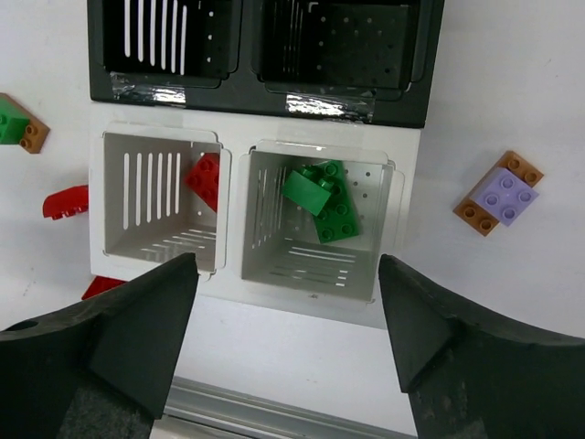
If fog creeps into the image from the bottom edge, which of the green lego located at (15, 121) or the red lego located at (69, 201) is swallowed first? the red lego
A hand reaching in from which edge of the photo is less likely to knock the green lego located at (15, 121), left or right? right
